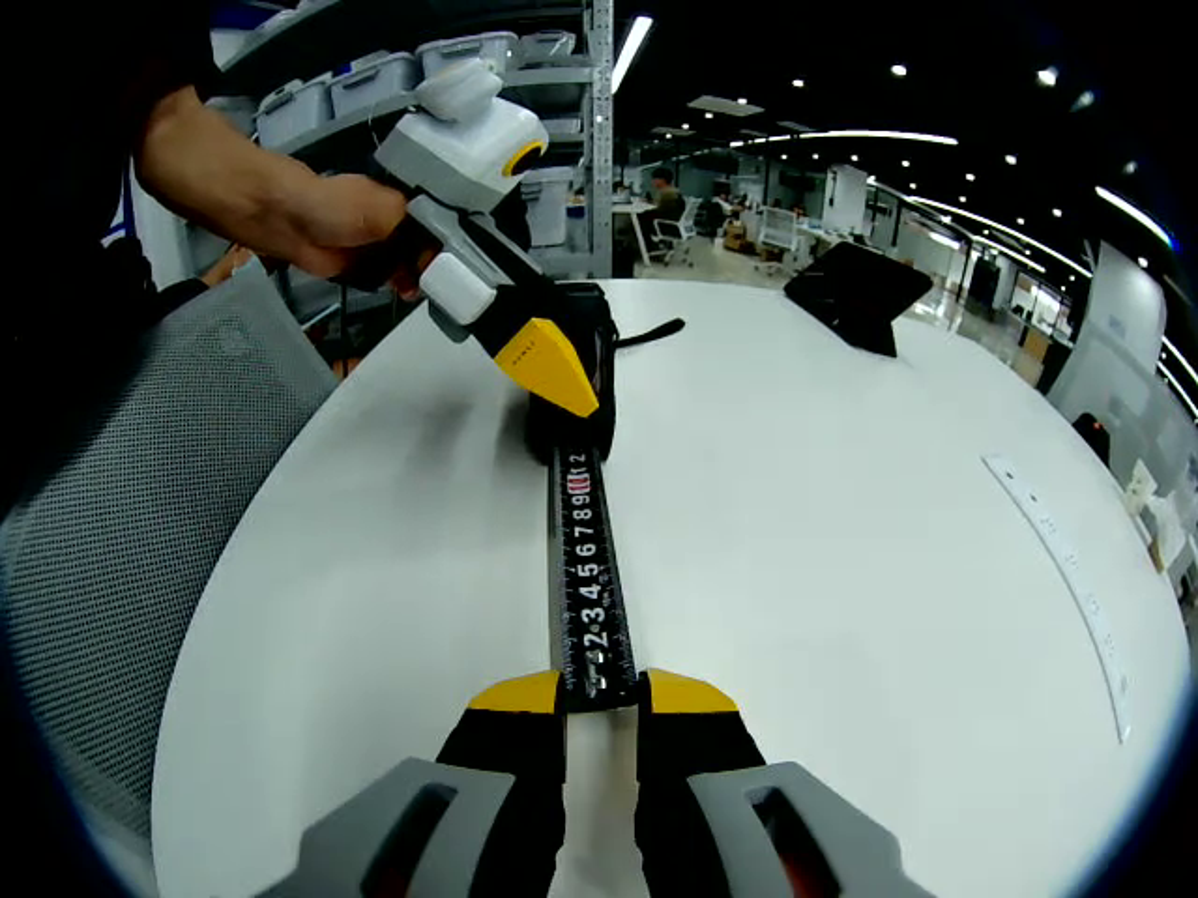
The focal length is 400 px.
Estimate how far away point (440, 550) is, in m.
0.170
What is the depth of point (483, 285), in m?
0.152
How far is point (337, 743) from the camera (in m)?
0.097
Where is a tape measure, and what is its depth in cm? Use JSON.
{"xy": [596, 663], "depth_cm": 11.2}
